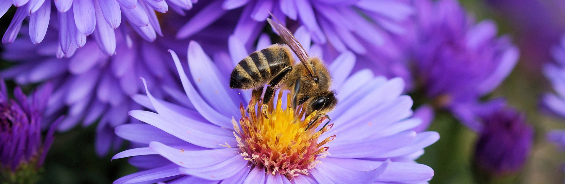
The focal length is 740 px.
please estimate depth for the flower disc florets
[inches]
3.6 inches
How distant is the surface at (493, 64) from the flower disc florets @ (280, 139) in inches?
2.1 inches
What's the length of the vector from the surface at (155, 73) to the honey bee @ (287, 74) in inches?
0.8 inches
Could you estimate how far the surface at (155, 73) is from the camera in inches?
3.9 inches
